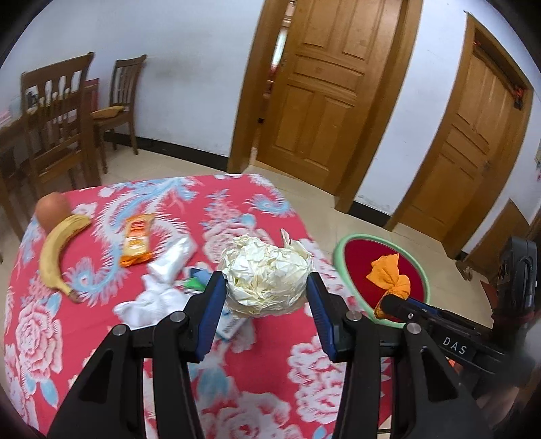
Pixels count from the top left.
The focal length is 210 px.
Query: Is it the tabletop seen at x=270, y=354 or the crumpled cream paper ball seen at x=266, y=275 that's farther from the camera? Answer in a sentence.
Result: Looking at the tabletop seen at x=270, y=354 and the crumpled cream paper ball seen at x=266, y=275, the one further back is the tabletop.
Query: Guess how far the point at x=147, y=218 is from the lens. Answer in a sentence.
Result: Looking through the camera, the point at x=147, y=218 is about 28.9cm away.
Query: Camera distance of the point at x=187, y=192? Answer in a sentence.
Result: Along the camera's viewing axis, the point at x=187, y=192 is 39.2cm out.
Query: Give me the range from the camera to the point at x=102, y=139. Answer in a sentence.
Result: Along the camera's viewing axis, the point at x=102, y=139 is 108.6cm out.
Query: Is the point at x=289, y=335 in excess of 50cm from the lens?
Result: no
